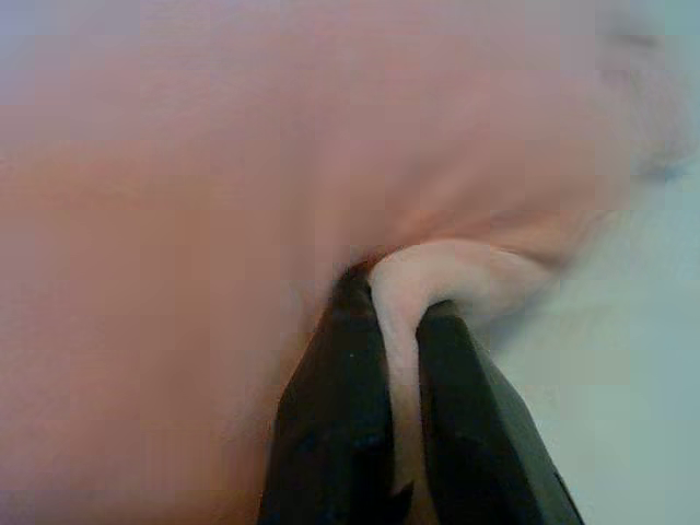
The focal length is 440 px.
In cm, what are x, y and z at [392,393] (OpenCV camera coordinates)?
(0.6, 2.0, 6.8)

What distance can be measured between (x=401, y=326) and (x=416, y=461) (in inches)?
0.80

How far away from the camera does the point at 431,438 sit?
64mm

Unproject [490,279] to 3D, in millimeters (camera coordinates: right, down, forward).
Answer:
(28, 4, 89)

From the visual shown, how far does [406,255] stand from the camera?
0.278ft

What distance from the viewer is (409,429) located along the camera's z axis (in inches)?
2.64

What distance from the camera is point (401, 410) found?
0.068 meters

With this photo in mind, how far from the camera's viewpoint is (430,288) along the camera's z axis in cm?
7.9

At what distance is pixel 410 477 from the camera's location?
0.218ft

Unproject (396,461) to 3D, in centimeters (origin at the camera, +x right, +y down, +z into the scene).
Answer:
(0.7, 3.0, 6.6)

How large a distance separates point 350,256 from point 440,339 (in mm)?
25

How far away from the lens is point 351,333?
6.8 centimetres

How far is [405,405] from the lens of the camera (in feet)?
0.222

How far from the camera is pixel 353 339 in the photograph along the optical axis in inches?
2.63
